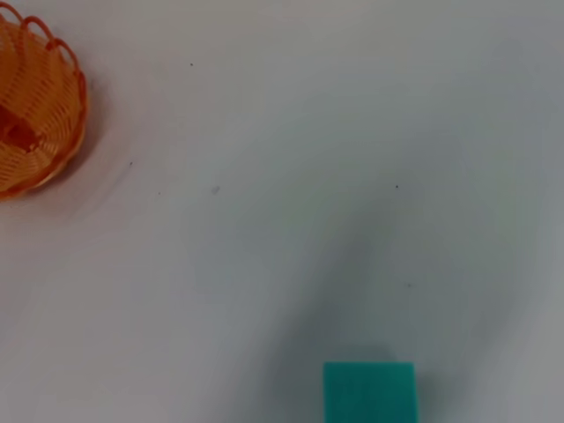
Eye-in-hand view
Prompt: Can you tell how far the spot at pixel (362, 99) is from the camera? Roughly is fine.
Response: 32 cm

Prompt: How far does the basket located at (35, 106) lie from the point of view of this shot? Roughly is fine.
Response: 30 cm

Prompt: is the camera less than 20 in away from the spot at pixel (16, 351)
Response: yes

